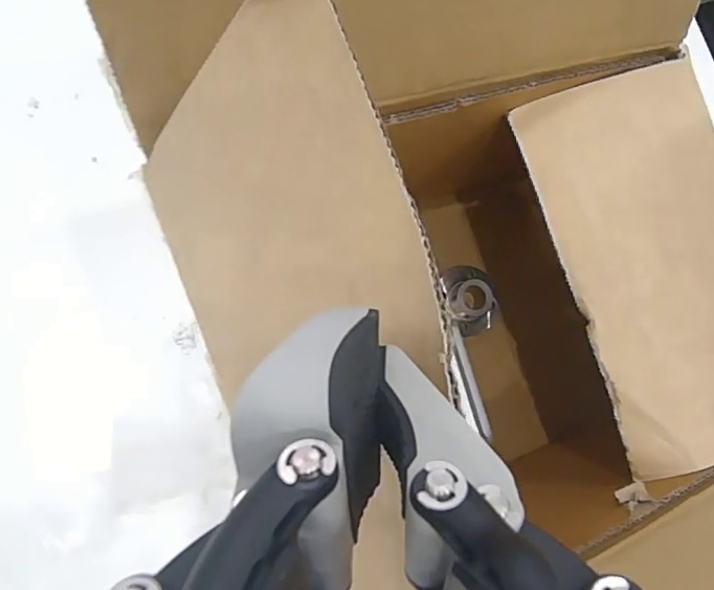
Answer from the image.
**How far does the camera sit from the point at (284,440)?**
Maybe 9.5 centimeters.

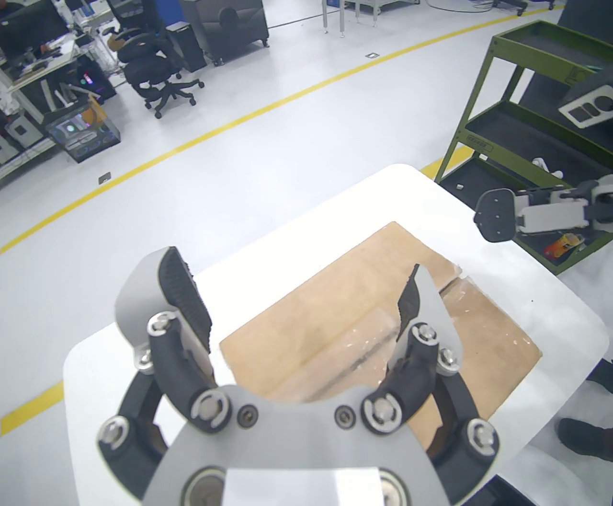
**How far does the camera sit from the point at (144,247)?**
Maybe 142.6 centimeters.

